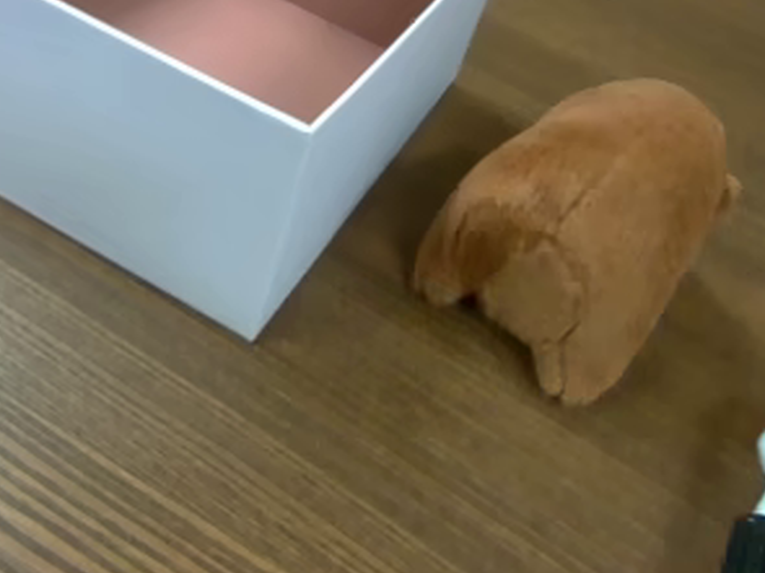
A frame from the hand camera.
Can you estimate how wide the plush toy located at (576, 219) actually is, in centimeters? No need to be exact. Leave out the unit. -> 10
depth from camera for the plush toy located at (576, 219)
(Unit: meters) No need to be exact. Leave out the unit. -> 0.25
